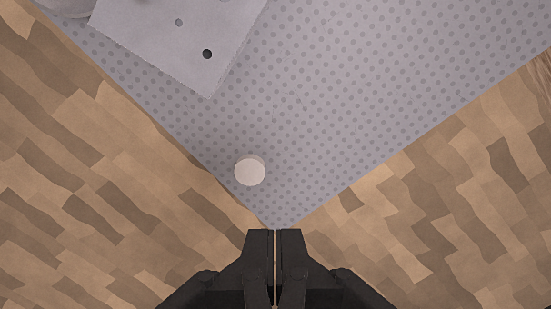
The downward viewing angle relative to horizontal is 66 deg.
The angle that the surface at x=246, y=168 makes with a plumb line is 90 deg.
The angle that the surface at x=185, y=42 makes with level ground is 0 deg.
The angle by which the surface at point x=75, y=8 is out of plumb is 39 deg.
